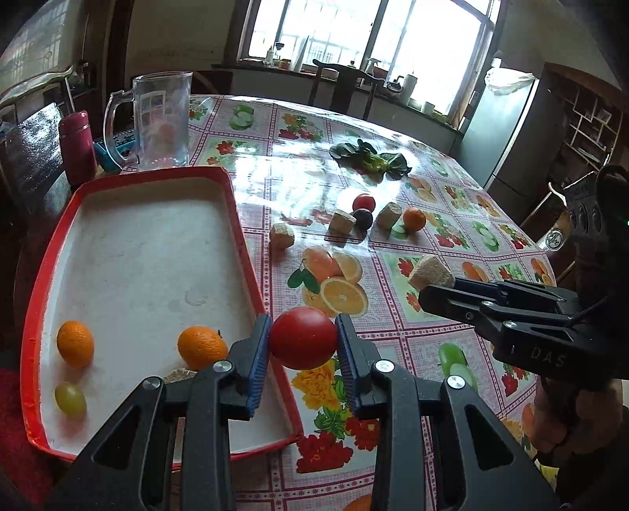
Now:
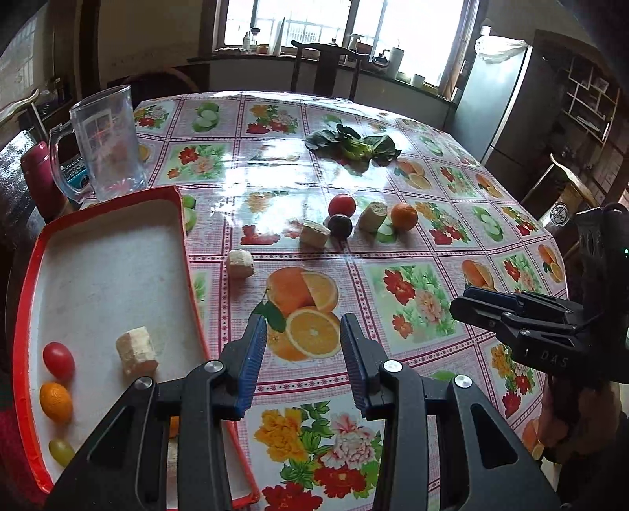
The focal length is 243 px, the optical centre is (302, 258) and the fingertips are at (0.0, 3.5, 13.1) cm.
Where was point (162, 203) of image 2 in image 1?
[206, 180]
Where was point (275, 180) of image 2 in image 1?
[305, 178]
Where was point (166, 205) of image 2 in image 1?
[211, 183]
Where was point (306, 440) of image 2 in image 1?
[339, 389]
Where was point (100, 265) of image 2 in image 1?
[138, 225]
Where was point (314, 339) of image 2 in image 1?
[343, 302]
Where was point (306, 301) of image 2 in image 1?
[336, 272]
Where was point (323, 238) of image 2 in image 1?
[349, 226]
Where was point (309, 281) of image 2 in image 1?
[338, 257]
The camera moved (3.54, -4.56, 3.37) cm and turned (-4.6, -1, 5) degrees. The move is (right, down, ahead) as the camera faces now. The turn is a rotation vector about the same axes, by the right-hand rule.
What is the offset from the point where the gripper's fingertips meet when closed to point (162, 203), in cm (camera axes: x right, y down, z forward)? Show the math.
In image 1: (206, 180)
Lens distortion: too large to triangulate
Depth by eye ~ 24.0 cm
Right of the camera ~ -16.1 cm
Down from the camera ~ -6.3 cm
Offset = (right, down, depth) - fingertips = (-16.1, -6.3, 24.0) - (0.0, 3.5, 13.1) = (-16.1, -9.8, 10.9) cm
Between the fingers? no
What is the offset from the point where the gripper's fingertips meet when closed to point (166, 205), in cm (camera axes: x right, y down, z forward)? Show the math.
In image 1: (211, 183)
Lens distortion: too large to triangulate
Depth by eye ~ 24.1 cm
Right of the camera ~ -15.5 cm
Down from the camera ~ -6.0 cm
Offset = (right, down, depth) - fingertips = (-15.5, -6.0, 24.1) - (0.0, 3.5, 13.1) = (-15.5, -9.5, 11.0) cm
Between the fingers? no
